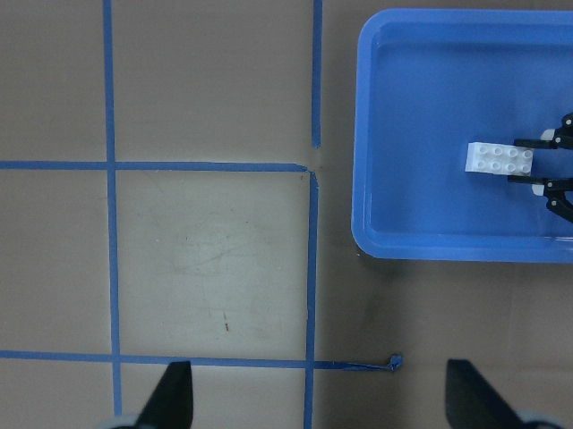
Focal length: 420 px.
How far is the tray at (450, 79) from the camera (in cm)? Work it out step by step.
True size ≈ 21.2 cm
Opposite edges: (355, 133), (539, 136)
Size in pixels = √((539 - 355)² + (136 - 133)²) = 184 px
Depth = focal length · true size / size in pixels = 420 · 21.2 / 184 = 48.4 cm
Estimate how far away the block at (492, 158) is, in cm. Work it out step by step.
True size ≈ 6.7 cm
Opposite edges: (467, 156), (531, 162)
Size in pixels = √((531 - 467)² + (162 - 156)²) = 64 px
Depth = focal length · true size / size in pixels = 420 · 6.7 / 64 = 44.0 cm
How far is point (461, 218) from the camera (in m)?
0.481
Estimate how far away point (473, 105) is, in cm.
46.6
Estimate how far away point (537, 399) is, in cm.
50.0
